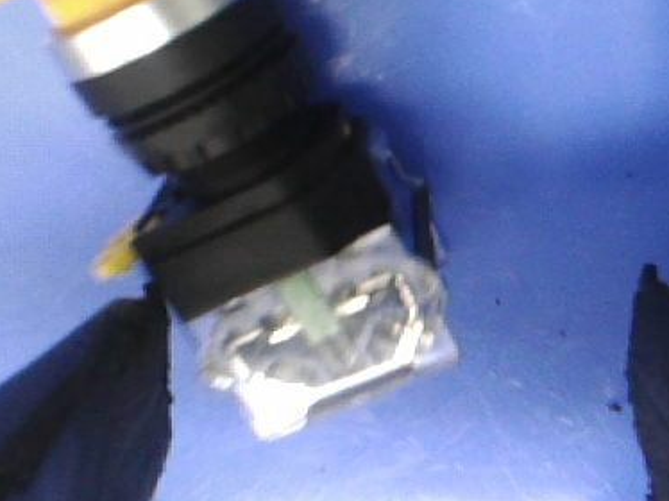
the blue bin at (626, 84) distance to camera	12.9 centimeters
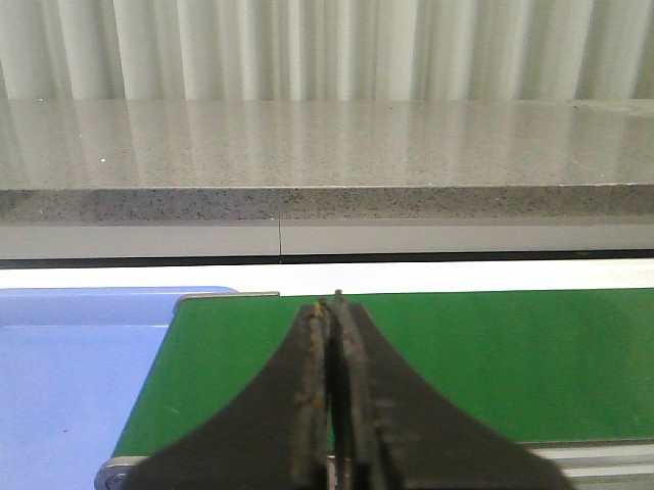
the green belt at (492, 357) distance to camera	31.9 centimeters
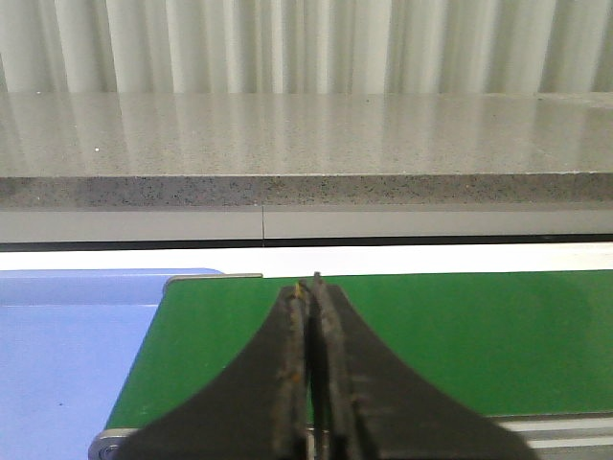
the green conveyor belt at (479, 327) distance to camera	32.7 centimeters
